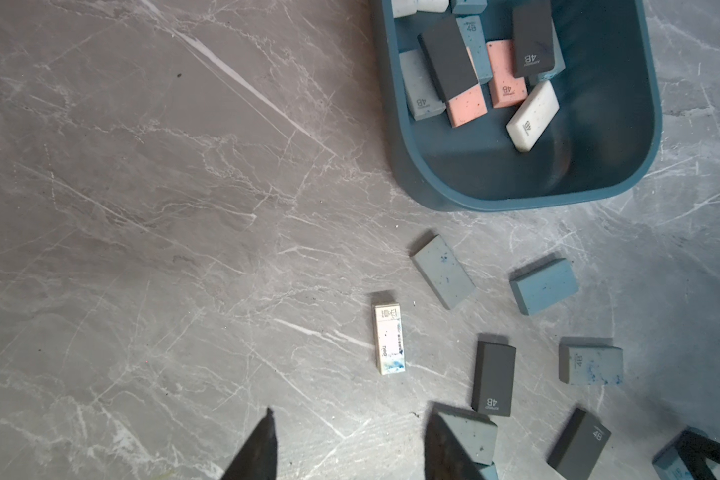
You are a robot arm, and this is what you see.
Is the closest approach of the TCP's axis to the white sleeved eraser near x=389, y=339 within 4.7 cm?

no

Project the fingertip-to-white sleeved eraser near x=389, y=339 vector onto the approach axis: how long is it? Give it in cm. Roughly is fine.

11 cm

